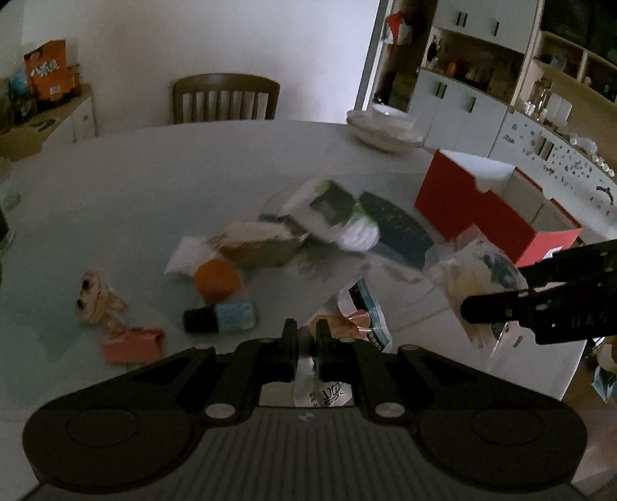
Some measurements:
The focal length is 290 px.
The actual distance between point 161,108 and point 285,71 is close to 0.586 metres.
Of the two, point 164,203 and point 231,298, the farther is point 164,203.
From the look of it, point 285,71 is 1.136 metres from the camera.
The distance of point 417,271 from point 164,203 is about 0.342 metres.
Of point 417,271 and point 469,124, the one in front from the camera's view is point 417,271.
From where the picture was taken, point 161,108 is about 1.016 metres away.
Point 311,227 appears at a camera distance of 0.310 metres.
Measured point to point, point 231,298 and point 469,124 are 2.435 metres apart.
